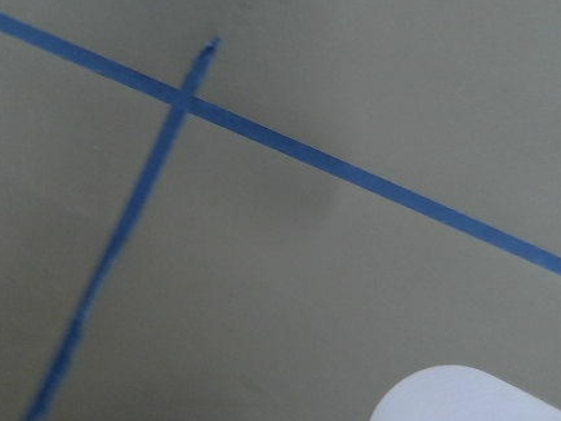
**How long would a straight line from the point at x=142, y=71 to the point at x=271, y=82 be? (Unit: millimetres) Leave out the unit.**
73

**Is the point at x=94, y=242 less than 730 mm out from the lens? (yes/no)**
Yes

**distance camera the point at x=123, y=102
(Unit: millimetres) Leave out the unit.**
348

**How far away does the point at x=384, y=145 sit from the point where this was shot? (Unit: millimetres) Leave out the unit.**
347

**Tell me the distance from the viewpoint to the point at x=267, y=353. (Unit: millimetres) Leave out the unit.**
346

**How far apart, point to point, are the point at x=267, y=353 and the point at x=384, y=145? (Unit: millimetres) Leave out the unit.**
138

